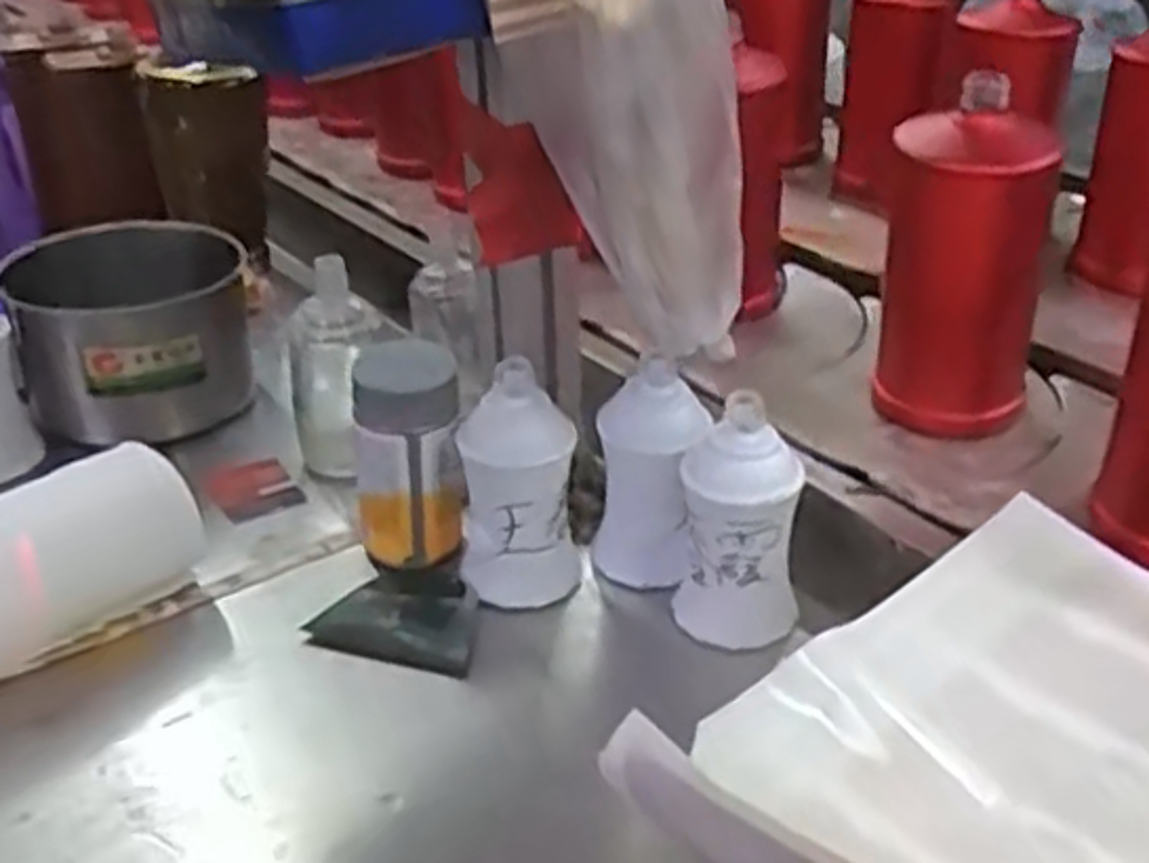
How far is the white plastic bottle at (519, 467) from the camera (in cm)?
59.5
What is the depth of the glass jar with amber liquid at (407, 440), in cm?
62.4
